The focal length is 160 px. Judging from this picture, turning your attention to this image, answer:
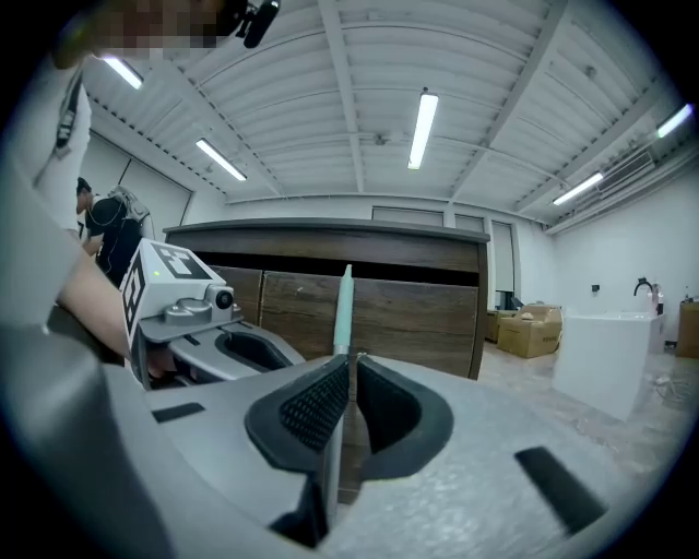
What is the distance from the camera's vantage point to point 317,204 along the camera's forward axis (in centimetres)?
360.6

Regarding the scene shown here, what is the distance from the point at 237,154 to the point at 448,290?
381.4cm

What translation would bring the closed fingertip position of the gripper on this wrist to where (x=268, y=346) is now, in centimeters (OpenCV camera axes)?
(-6.8, 1.0, 2.5)

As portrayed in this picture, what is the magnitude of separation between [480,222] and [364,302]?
429.6cm

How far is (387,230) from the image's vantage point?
25.4 centimetres

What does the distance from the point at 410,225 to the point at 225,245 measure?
0.353 meters

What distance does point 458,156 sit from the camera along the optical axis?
6.861ft

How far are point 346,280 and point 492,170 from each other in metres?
3.619

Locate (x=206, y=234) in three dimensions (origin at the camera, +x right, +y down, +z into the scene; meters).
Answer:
(-0.327, -0.094, 0.295)

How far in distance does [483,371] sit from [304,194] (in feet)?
14.217

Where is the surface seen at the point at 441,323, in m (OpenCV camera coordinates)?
(0.140, 0.075, 0.235)

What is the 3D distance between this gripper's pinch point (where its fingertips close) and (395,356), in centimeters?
16.8

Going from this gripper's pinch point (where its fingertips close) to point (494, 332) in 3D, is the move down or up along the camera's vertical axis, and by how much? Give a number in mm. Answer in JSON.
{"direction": "down", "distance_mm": 875}

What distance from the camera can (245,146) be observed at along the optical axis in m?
2.157

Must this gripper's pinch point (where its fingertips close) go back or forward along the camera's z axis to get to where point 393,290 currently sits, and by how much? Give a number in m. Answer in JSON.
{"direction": "forward", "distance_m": 0.144}

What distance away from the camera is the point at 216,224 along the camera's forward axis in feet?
0.942

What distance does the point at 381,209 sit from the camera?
349.9 cm

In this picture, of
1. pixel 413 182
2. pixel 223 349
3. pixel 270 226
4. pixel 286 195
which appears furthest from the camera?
pixel 286 195

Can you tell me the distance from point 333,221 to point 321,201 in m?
3.789

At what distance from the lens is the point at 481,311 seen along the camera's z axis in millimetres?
227

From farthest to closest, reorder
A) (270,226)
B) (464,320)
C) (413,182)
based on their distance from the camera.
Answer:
1. (413,182)
2. (270,226)
3. (464,320)

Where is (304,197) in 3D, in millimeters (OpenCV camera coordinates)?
(-1155, -1898, 3677)

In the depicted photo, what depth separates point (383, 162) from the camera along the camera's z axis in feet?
8.441

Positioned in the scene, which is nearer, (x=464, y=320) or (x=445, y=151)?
(x=464, y=320)

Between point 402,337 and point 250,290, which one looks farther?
point 250,290

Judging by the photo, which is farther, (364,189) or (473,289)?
(364,189)

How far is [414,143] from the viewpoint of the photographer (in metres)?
1.736
